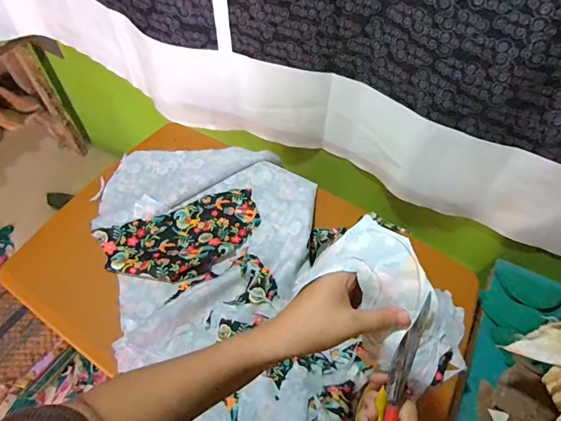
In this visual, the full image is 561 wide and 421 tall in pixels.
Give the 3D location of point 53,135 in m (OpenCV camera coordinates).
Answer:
(-0.918, -0.306, 1.556)

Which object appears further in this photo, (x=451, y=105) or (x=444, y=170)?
(x=444, y=170)

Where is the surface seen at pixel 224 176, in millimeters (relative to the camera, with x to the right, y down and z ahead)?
(-117, -71, 802)

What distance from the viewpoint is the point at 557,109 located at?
1.945 ft

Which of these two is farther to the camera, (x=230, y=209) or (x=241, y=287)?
(x=230, y=209)

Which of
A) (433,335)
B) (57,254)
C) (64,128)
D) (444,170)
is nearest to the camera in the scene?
(433,335)

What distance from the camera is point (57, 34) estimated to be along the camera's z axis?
1157mm

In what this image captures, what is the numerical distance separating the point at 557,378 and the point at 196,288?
1.738 ft

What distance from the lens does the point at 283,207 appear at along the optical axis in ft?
2.50

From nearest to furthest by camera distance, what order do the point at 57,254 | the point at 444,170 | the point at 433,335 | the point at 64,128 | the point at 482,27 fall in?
the point at 482,27, the point at 433,335, the point at 57,254, the point at 444,170, the point at 64,128

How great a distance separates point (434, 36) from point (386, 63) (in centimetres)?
10.3

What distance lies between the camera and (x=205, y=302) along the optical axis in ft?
2.11

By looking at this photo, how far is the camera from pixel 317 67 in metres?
0.77

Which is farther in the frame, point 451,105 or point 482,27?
point 451,105

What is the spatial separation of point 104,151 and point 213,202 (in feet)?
3.80

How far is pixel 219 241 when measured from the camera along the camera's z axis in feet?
2.31

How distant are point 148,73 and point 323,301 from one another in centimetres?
82.8

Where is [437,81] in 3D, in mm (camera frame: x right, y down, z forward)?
(266, -219, 652)

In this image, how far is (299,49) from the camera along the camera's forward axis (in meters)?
0.74

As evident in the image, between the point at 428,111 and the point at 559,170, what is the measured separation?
0.26 metres

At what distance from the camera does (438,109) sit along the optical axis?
683 millimetres

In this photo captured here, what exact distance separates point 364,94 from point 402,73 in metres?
0.13

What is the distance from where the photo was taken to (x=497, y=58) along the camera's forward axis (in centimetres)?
57.4
